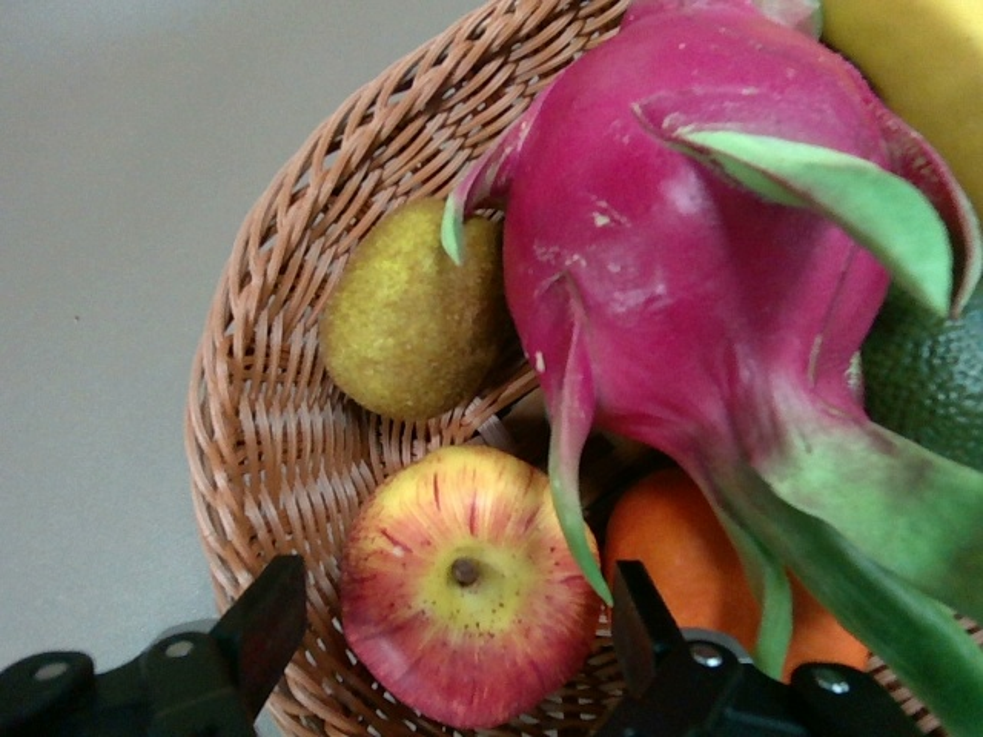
[request] Is the apple at 469,584 less than 2 inches from the gripper's fingertips?
[reply] Yes
